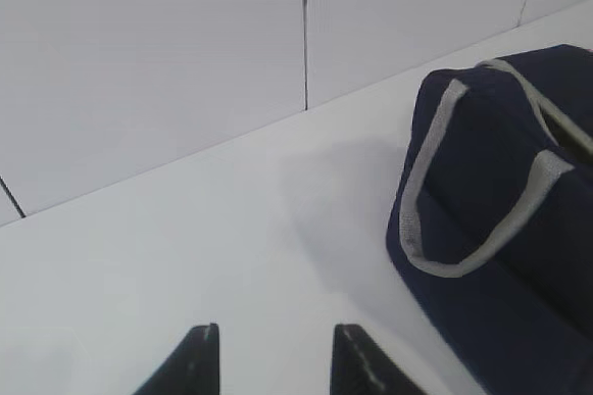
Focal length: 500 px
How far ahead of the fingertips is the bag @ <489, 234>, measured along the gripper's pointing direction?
That'd be 226 millimetres.
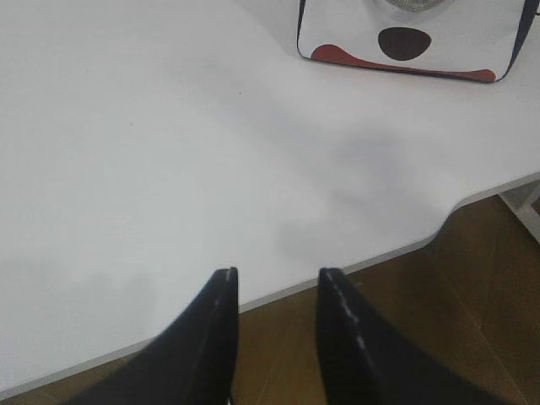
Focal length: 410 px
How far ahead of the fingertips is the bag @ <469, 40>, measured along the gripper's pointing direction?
That'd be 356 millimetres.
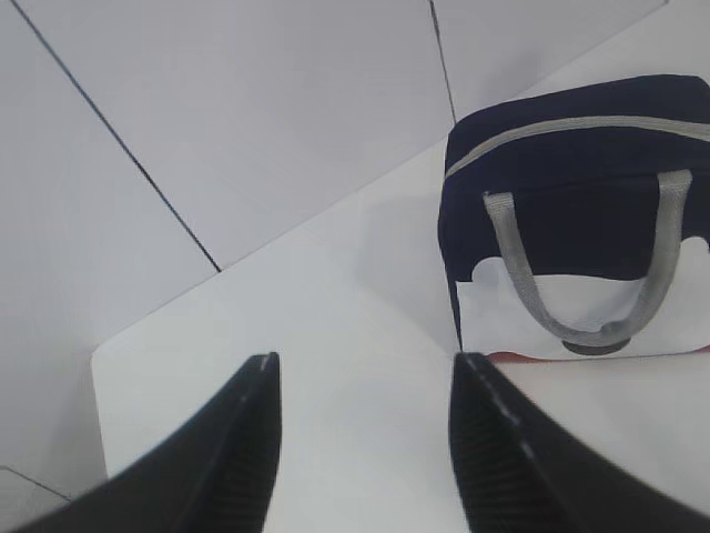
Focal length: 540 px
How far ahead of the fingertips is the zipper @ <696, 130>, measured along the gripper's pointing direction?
That'd be 280 millimetres.
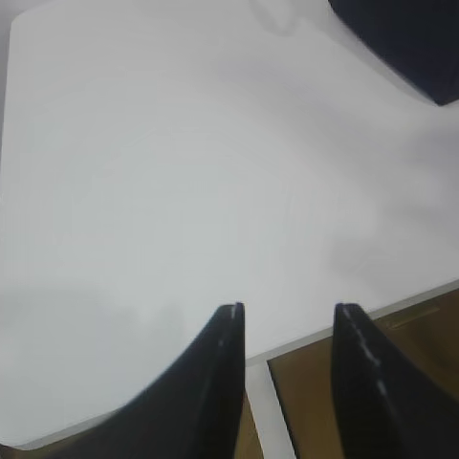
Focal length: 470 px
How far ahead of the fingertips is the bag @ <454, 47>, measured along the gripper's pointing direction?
That'd be 314 millimetres.
